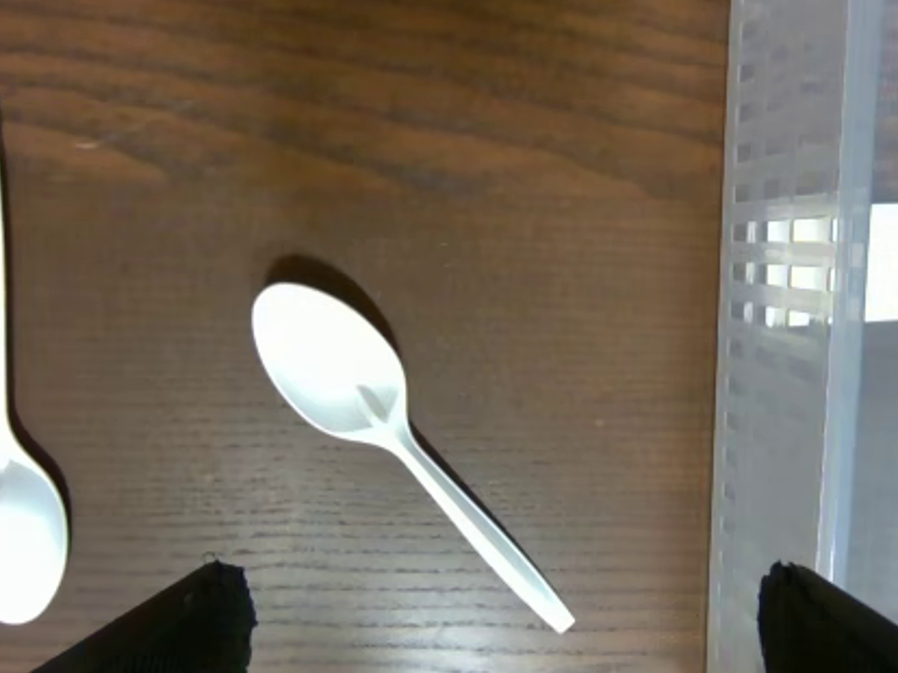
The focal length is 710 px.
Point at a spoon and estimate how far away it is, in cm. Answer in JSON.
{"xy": [330, 361], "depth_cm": 23.6}
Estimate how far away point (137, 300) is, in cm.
23.1
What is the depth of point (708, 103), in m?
0.255
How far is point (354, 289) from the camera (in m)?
0.243
